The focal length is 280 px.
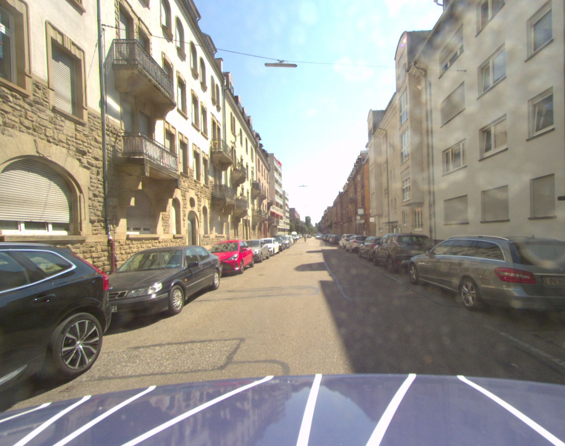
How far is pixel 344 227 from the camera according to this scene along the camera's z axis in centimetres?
7410

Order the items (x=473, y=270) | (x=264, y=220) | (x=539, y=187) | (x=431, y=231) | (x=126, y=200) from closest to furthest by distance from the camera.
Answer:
(x=473, y=270) < (x=539, y=187) < (x=126, y=200) < (x=431, y=231) < (x=264, y=220)

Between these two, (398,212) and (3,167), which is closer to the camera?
(3,167)

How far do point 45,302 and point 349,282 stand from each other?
7641 mm

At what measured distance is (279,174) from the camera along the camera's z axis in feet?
249

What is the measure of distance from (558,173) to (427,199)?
371 inches

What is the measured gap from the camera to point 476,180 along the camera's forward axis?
11.7 metres

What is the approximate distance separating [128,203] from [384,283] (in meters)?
9.81

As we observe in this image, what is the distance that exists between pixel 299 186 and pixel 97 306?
37969 mm

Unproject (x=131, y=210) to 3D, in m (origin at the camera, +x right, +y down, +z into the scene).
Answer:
(-6.13, -0.48, 12.50)

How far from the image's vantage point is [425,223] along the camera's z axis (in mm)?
17356

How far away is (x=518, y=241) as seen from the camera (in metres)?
9.25

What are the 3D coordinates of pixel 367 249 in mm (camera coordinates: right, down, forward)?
(4796, 1480, 14790)

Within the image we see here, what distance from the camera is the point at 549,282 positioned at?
3.77 m

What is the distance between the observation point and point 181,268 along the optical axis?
6818 millimetres

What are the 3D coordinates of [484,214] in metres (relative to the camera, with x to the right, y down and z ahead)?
(9.07, -0.38, 11.31)

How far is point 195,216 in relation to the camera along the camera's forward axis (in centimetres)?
1873

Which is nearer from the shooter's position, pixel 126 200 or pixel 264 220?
pixel 126 200

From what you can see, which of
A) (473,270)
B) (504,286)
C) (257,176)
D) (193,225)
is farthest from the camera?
(257,176)

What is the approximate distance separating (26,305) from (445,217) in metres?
16.6

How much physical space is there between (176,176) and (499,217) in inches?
567

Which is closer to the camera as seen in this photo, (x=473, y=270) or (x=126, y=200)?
(x=473, y=270)

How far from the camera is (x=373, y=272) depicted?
11.1 metres
